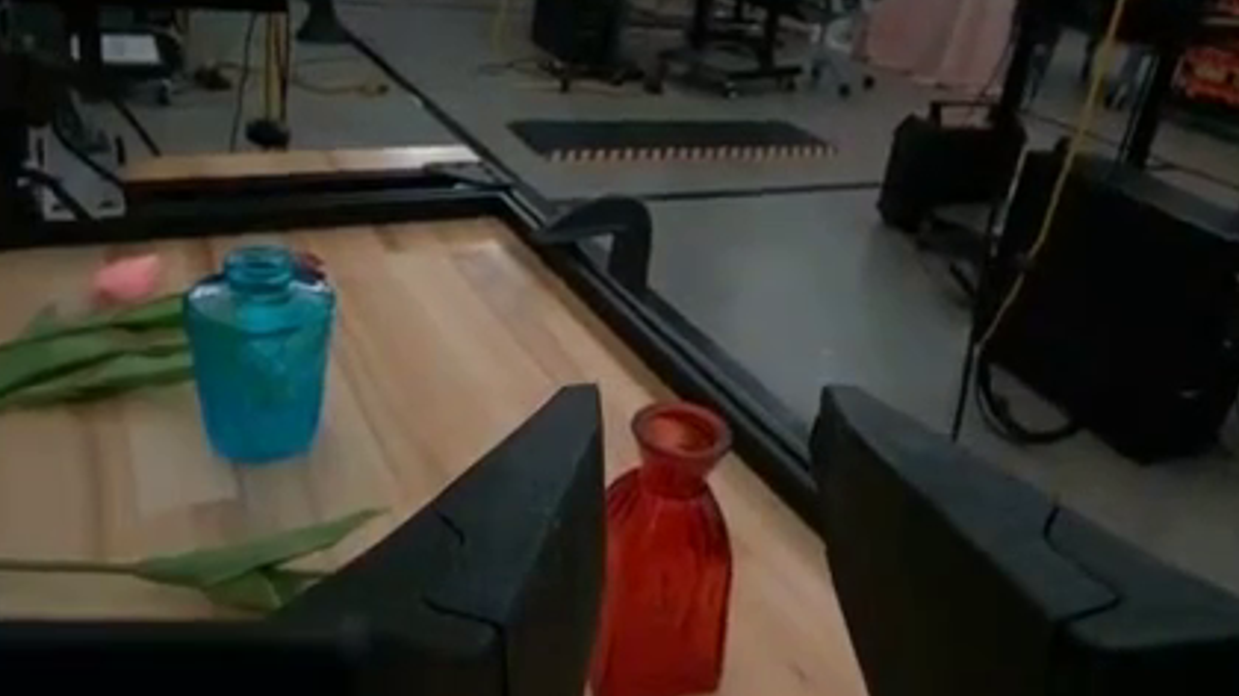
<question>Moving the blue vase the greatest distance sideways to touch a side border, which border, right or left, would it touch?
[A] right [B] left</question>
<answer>A</answer>
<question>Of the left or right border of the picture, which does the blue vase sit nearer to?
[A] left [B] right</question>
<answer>A</answer>
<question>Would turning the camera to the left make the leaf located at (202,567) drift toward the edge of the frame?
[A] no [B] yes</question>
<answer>A</answer>
